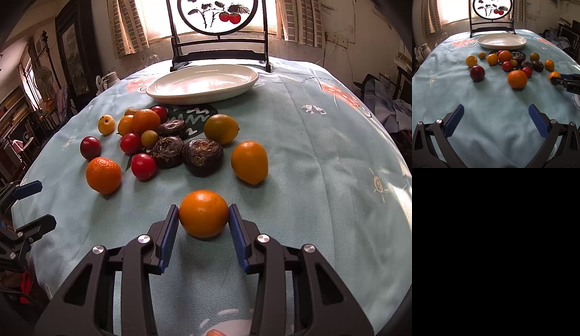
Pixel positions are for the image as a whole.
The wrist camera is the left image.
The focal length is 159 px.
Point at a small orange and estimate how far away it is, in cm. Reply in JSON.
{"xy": [204, 213], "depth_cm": 10.6}
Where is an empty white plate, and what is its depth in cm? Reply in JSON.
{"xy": [203, 83], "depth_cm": 35.2}
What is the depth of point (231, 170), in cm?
16.9
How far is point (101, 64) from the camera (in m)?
1.142
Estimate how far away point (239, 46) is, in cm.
88.5
